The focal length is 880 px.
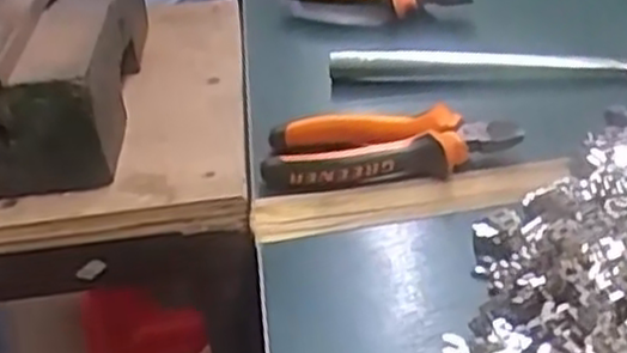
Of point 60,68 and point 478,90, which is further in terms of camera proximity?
point 478,90

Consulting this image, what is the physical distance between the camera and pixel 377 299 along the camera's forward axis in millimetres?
435

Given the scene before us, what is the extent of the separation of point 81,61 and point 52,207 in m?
0.09

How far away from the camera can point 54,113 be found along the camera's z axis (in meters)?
0.54

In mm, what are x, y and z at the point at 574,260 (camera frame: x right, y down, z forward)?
(123, 40, 406)

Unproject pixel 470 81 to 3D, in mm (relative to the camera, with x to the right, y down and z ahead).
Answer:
(111, -67, 612)

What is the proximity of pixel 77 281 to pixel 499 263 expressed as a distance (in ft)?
0.89

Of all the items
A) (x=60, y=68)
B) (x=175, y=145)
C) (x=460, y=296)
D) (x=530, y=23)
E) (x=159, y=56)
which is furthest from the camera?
(x=530, y=23)

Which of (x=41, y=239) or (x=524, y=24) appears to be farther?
(x=524, y=24)

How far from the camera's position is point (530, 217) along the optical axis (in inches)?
18.02

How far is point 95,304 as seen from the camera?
0.57 meters

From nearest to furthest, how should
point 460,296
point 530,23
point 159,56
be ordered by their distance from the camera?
point 460,296
point 159,56
point 530,23

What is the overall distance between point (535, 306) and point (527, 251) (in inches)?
1.70

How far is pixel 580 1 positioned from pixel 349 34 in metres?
0.30

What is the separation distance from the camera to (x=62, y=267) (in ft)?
1.82

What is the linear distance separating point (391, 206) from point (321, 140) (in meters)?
0.07

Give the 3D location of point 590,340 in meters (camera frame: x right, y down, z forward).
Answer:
(0.117, 0.069, 0.363)

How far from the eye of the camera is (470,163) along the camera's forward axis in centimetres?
51.4

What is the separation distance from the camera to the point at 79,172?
564 millimetres

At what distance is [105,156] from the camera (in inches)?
22.21

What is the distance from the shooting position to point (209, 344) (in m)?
0.59

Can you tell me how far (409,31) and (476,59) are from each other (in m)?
0.13

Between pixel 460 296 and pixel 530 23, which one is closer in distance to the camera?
pixel 460 296
